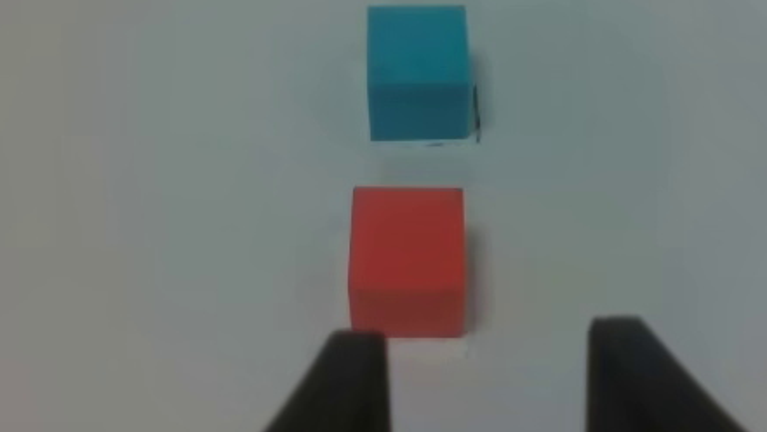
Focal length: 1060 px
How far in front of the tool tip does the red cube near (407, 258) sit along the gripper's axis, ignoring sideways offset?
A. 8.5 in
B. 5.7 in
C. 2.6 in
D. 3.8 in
A
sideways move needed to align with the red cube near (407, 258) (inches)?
0.3 in to the left
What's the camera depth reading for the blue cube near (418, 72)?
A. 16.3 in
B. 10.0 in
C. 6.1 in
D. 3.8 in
A
